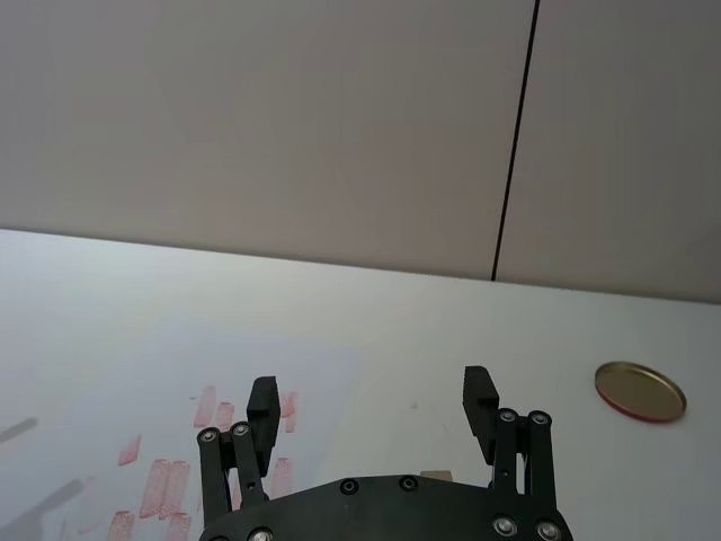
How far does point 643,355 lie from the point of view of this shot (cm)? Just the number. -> 41.6
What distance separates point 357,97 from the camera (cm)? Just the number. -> 45.7
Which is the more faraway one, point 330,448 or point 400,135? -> point 400,135
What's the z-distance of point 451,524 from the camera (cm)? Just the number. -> 9.8
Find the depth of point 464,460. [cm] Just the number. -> 32.0
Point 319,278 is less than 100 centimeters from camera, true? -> Yes
